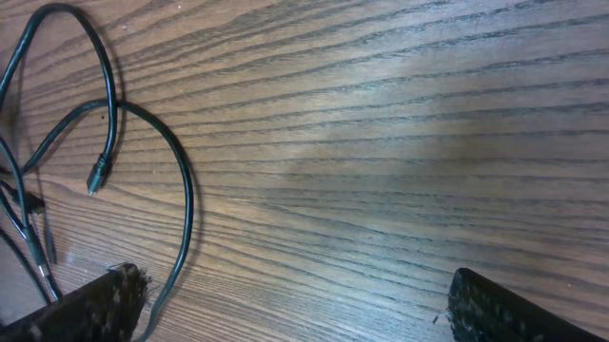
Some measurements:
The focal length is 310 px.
the small plug located at column 100, row 171 forward offset from fingertips along the gripper's pointing direction - 12.4 centimetres.
gripper lateral delta to the small plug located at column 100, row 171 - 14.3 centimetres left.
